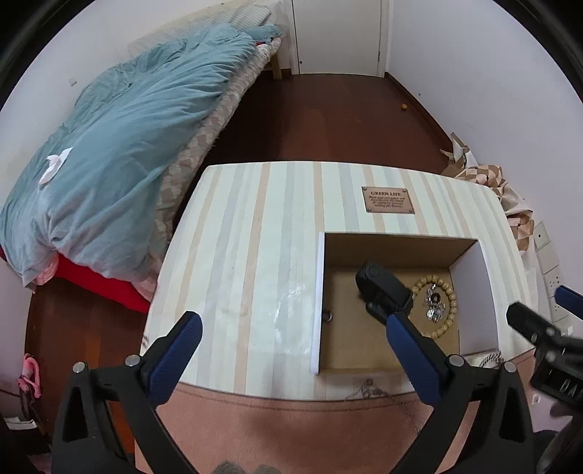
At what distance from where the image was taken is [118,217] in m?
0.24

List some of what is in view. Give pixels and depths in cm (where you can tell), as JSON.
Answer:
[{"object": "black band", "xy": [383, 289]}, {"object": "striped tabletop", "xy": [251, 262], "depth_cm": 26.8}, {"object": "box", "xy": [471, 287], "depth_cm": 18.6}]

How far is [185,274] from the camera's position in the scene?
0.27 meters

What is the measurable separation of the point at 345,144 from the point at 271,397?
3.782 feet

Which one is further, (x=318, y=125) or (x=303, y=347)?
(x=318, y=125)

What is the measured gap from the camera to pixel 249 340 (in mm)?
223

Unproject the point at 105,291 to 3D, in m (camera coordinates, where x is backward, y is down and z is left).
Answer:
(-0.452, 0.124, 0.525)

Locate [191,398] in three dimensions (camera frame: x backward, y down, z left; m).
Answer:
(-0.190, 0.169, 0.114)

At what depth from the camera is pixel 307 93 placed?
4.748 feet

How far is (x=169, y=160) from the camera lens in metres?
0.35

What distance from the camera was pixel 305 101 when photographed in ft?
4.47

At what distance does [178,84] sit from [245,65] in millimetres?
526

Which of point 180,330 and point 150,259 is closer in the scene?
point 180,330

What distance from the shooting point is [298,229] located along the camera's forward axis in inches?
11.28

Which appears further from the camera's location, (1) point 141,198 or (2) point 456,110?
(2) point 456,110

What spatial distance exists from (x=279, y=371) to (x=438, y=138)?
1.52 meters

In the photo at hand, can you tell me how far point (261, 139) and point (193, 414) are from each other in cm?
124.5

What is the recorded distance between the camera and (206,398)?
0.624 ft
